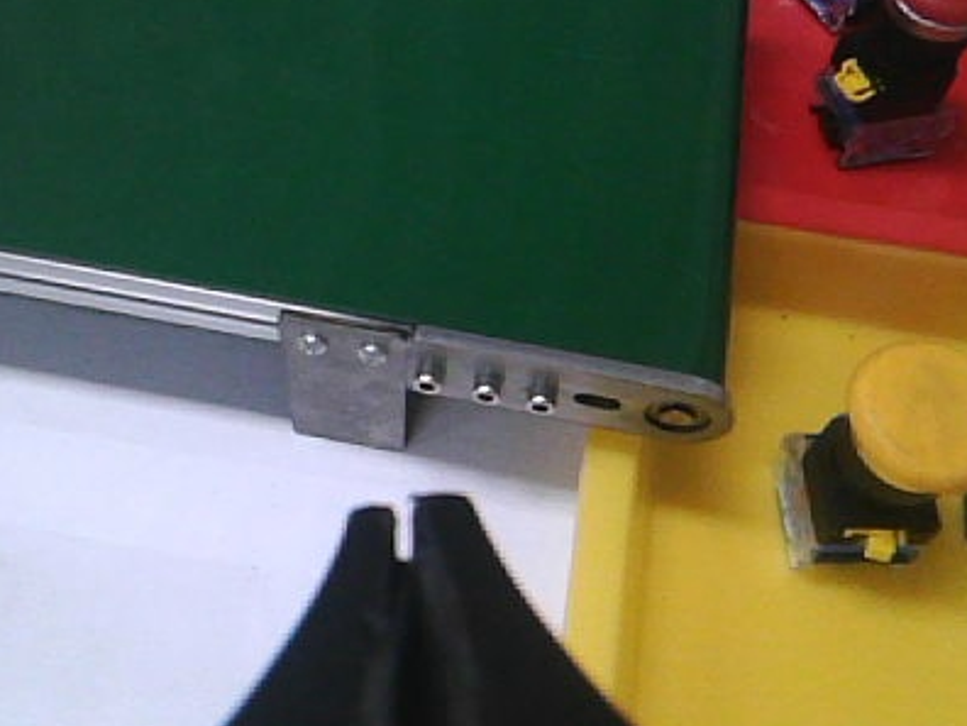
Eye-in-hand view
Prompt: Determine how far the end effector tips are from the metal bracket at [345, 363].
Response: The fingertips are 19.6cm from the metal bracket at [345, 363].

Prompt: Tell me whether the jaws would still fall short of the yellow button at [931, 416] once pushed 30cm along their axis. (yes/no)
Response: No.

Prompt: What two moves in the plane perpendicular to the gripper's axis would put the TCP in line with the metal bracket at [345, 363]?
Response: The sideways and vertical offset from the gripper's axis to the metal bracket at [345, 363] is 1.9cm left and 6.2cm down.

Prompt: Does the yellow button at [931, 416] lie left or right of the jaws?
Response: right

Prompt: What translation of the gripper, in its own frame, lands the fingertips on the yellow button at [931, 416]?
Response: Using the gripper's own axes, the move from the fingertips to the yellow button at [931, 416] is 11.7cm right, 5.8cm down and 15.0cm forward.

